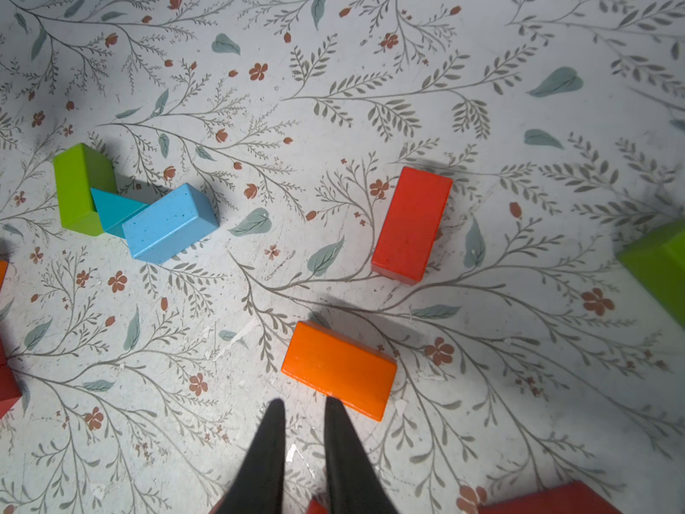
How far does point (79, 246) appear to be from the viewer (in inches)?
8.80

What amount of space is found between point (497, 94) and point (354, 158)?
0.106 m

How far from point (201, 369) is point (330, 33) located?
26.8cm

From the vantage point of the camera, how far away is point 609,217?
19.3 cm

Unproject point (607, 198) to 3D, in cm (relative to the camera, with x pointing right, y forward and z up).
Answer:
(15.8, 19.5, 3.3)

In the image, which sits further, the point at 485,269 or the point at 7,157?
the point at 7,157

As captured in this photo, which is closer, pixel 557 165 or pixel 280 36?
pixel 557 165

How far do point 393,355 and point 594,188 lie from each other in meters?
0.155

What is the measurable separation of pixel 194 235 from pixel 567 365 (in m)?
0.248

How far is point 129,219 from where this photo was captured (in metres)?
0.191

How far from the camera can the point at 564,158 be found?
0.662 ft

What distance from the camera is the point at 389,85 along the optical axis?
224mm

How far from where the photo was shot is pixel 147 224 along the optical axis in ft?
0.620

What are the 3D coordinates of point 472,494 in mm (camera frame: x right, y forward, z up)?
(70, 171, -122)

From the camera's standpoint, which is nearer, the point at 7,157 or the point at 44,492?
the point at 44,492

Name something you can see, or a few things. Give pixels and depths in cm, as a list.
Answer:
- glossy orange wooden brick [338,369]: 16.2 cm
- red wooden brick [412,224]: 17.3 cm

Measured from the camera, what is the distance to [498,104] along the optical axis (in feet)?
0.699

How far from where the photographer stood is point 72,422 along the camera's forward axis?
0.644 ft
